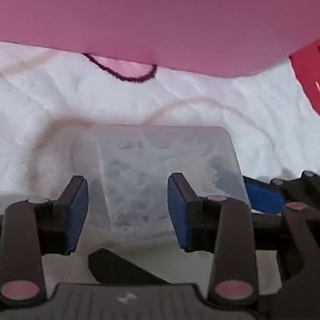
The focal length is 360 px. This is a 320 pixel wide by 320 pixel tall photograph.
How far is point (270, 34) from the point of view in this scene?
0.671 feet

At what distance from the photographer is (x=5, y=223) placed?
0.09 metres

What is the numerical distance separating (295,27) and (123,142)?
0.416ft

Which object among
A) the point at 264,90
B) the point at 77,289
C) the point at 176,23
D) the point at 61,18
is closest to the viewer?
the point at 77,289

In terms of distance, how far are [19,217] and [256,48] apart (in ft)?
0.61

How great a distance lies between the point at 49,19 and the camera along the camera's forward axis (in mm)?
157

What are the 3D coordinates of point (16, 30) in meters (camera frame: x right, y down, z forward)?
(-0.070, -0.062, 0.160)

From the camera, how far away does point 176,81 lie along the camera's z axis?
233mm

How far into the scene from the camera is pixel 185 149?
18.3 cm

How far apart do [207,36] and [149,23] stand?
3.9 centimetres

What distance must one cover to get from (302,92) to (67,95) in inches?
8.99

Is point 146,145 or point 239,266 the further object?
point 146,145

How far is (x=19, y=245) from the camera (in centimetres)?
7.6

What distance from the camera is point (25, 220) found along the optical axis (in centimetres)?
8.8

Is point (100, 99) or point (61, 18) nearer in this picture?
point (61, 18)

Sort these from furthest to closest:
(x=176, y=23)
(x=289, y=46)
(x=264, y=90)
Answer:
1. (x=264, y=90)
2. (x=289, y=46)
3. (x=176, y=23)

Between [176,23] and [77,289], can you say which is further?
[176,23]

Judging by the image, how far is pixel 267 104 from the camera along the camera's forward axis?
0.28 metres

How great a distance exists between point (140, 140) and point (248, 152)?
0.355 ft

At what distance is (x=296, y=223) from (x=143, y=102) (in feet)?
0.45

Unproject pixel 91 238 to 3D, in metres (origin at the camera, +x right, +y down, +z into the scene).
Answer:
(-0.031, 0.037, 0.166)

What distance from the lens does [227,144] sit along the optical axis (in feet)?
0.66

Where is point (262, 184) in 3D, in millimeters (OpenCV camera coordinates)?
(62, 16, 213)
